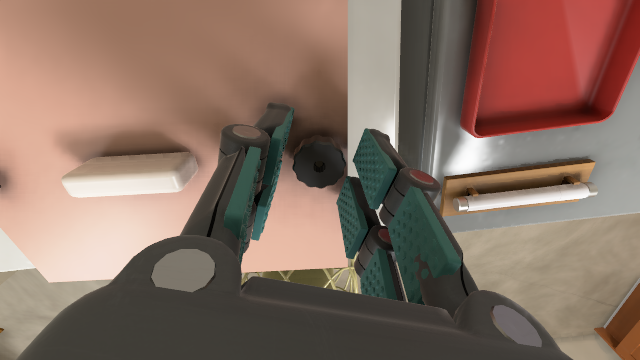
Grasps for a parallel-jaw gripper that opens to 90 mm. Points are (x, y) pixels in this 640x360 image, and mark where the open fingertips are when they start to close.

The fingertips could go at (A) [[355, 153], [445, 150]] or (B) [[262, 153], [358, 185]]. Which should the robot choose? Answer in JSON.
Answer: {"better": "B", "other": "misses"}

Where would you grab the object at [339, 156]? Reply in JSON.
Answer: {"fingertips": [[273, 156], [363, 154]]}

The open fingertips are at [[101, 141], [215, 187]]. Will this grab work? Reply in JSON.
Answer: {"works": false, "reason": "slips"}

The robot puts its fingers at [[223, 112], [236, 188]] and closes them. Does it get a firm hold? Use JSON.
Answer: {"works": false, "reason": "misses"}

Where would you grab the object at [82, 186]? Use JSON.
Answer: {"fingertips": [[127, 127], [157, 199]]}

